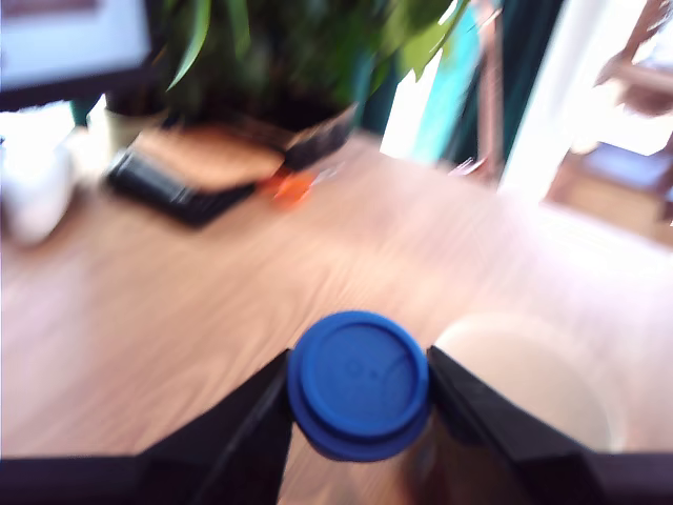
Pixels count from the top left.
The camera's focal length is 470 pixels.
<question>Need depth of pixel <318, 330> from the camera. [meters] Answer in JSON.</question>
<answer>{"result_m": 0.114}</answer>
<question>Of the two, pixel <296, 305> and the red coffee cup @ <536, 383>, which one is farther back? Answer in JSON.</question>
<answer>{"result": "pixel <296, 305>"}</answer>
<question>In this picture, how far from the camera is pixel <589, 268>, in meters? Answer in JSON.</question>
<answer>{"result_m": 0.433}</answer>
